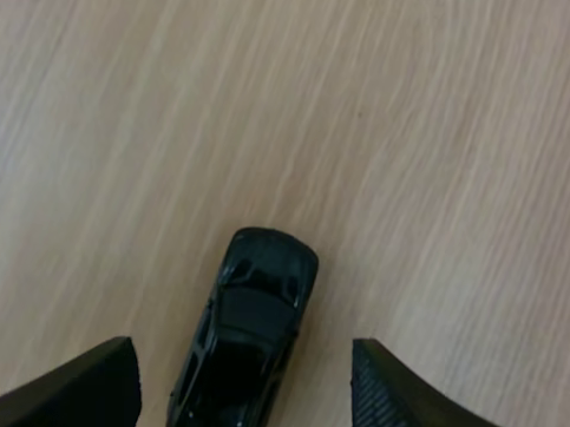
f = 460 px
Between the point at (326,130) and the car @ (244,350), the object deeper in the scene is the point at (326,130).
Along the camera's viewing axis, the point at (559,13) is 16 cm out.
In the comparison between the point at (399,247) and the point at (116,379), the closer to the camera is the point at (116,379).
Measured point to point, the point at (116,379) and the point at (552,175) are 15 cm apart.
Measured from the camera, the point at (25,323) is 14 cm away.
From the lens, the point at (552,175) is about 15 cm away.
